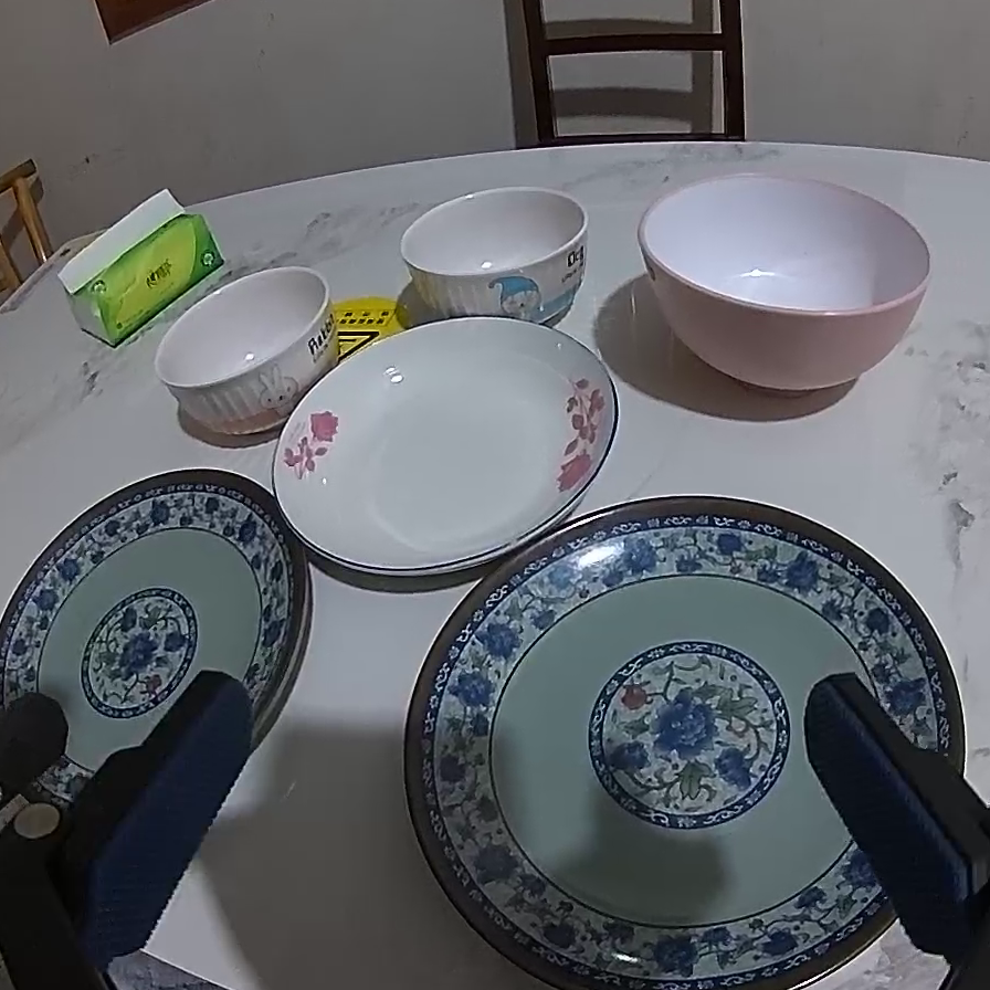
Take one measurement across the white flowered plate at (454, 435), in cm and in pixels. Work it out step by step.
True size ≈ 16.9 cm
Edges: (282, 508), (611, 384)
Apparent size = √((611 - 282)² + (508 - 384)²) = 352 px
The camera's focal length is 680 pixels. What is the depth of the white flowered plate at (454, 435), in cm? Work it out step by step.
Distance from the camera = focal length · true size / apparent size = 680 · 16.9 / 352 = 32.6 cm
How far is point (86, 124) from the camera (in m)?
1.114
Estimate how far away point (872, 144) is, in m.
1.065
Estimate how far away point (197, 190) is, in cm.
124.1
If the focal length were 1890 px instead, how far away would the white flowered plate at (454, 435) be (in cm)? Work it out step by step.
Distance from the camera = focal length · true size / apparent size = 1890 · 16.9 / 352 = 90.7 cm
